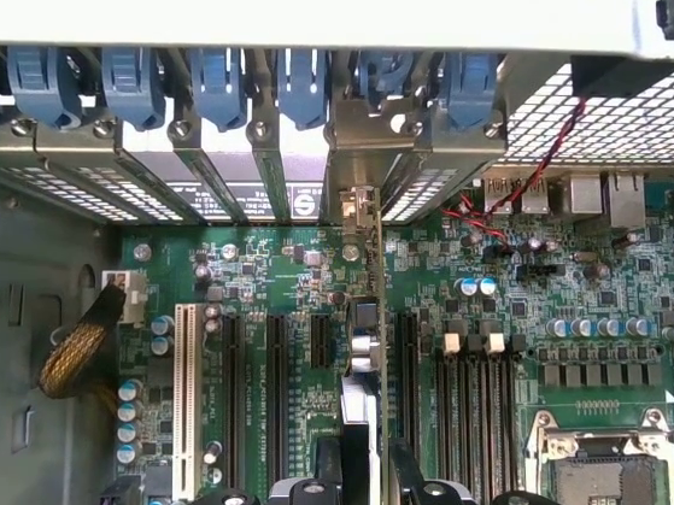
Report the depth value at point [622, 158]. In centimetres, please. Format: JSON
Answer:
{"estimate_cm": 20.2}
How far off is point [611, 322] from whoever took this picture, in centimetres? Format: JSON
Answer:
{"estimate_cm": 22.8}
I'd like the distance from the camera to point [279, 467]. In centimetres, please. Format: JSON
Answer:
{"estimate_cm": 21.7}
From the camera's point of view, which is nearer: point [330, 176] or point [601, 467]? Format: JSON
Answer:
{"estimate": "point [330, 176]"}
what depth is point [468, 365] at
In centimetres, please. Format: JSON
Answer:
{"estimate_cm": 22.7}
